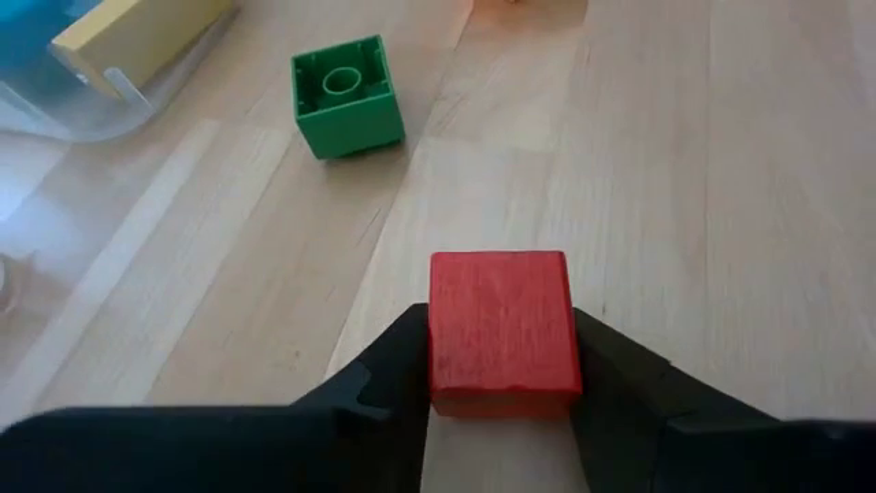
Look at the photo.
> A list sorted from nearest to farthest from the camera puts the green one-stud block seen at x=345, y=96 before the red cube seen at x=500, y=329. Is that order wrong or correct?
wrong
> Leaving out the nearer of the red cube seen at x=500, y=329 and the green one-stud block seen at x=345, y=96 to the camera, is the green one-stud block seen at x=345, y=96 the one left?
yes
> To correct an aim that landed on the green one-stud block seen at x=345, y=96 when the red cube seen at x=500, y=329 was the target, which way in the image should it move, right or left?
right
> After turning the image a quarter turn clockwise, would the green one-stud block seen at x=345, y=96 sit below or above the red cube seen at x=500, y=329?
above
